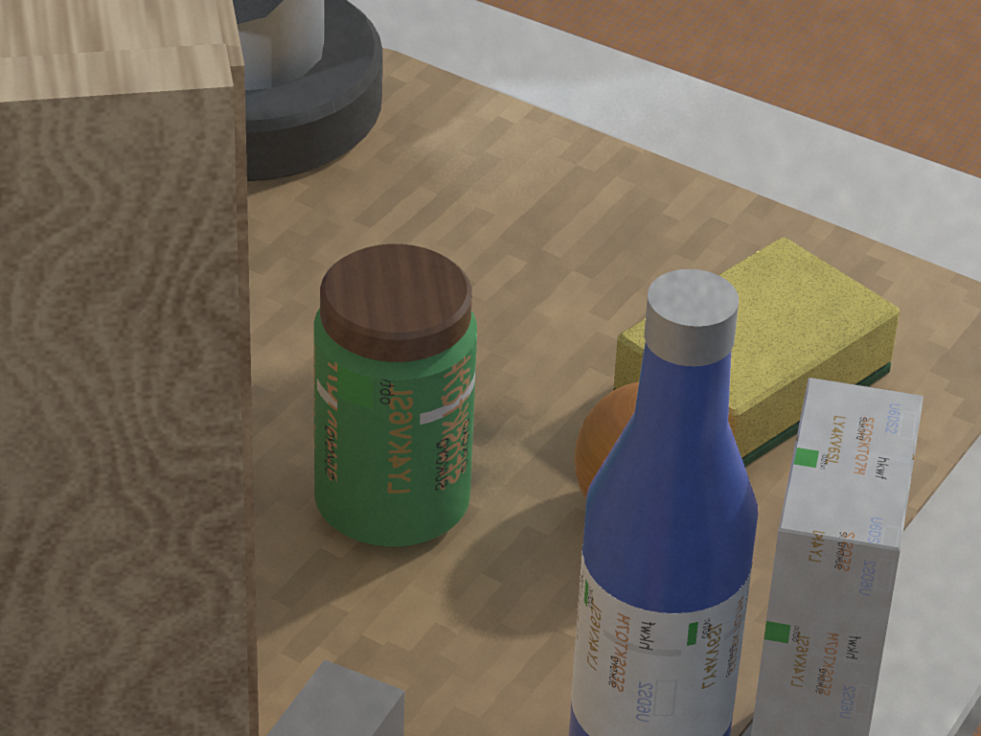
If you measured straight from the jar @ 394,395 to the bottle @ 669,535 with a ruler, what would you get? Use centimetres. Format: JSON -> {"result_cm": 18.1}
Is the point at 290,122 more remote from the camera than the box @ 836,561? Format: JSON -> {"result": true}
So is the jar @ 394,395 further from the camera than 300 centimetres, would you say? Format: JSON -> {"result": false}
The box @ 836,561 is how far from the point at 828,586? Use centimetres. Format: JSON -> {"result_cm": 1.2}
